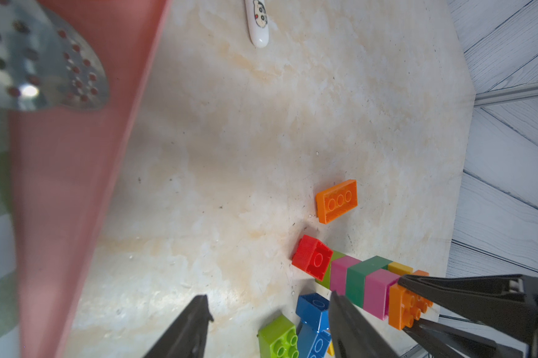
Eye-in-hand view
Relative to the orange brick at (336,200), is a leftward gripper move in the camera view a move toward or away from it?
away from
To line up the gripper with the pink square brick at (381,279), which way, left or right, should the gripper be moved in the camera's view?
right
